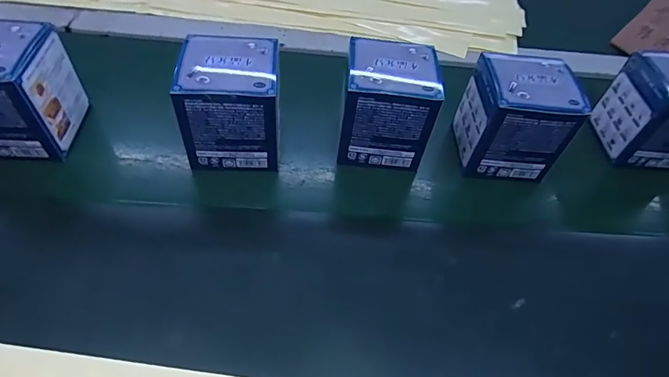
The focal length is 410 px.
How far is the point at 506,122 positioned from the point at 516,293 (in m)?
0.144

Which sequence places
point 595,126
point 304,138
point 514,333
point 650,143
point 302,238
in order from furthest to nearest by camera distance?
point 304,138 > point 595,126 > point 650,143 > point 302,238 > point 514,333

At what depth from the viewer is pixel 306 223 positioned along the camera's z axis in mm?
374

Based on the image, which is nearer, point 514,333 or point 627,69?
point 514,333

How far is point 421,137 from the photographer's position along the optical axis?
1.232ft

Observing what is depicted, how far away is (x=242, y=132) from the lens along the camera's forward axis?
0.353 m

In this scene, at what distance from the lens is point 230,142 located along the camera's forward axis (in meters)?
0.362

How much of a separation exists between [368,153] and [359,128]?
0.108 ft

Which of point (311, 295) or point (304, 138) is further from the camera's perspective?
point (304, 138)

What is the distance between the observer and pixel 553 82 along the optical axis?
14.43 inches

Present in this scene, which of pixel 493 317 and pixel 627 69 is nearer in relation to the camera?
pixel 493 317

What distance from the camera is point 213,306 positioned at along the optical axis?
309mm

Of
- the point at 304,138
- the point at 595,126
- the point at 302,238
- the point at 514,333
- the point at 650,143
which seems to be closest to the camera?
the point at 514,333

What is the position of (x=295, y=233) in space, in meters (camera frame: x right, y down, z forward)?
(-0.034, 0.039, 0.362)

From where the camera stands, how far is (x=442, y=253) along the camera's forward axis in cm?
36.1

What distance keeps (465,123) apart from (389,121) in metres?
0.101

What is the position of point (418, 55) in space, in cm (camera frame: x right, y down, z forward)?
(7.6, -12.1, 37.6)

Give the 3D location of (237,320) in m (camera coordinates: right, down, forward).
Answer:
(-0.071, 0.096, 0.303)

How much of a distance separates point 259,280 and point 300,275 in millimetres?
33

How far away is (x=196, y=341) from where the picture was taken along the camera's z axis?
0.291 m

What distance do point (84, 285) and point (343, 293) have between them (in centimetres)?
19.6

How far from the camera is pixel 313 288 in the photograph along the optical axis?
327 mm

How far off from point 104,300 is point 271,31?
14.60 inches
